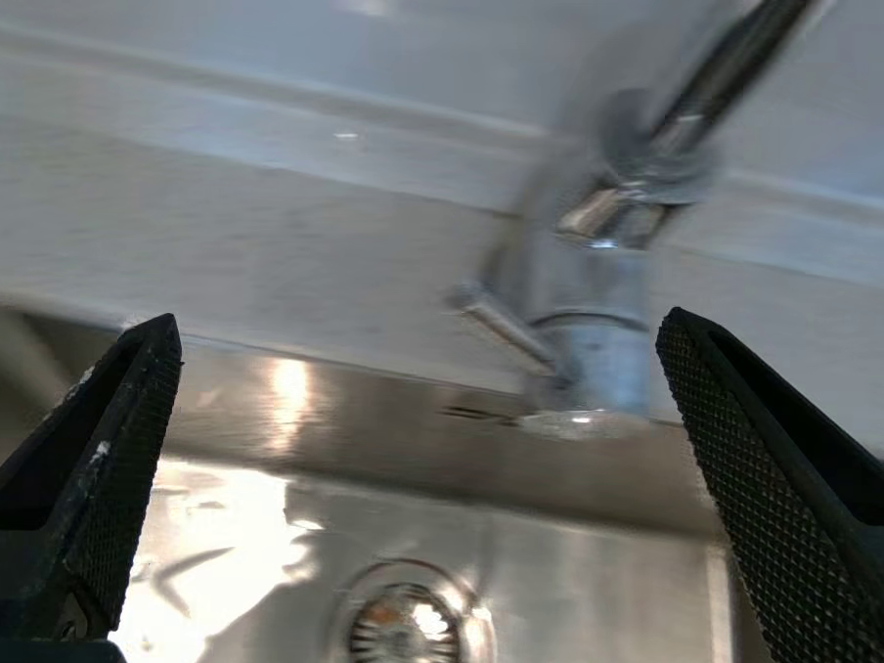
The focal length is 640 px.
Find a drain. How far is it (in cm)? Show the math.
Position in the image: (413, 634)
Edges: (331, 628), (491, 628)
Size in the image = 491 - 331 = 160 px
Real size: about 12.0 cm
Depth = focal length * real size / size in the image = 640 * 12.0 / 160 = 48.0 cm
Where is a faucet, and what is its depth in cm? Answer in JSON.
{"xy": [552, 299], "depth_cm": 25.6}
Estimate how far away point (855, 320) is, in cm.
36.9
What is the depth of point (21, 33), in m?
0.293
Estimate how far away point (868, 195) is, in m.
0.314
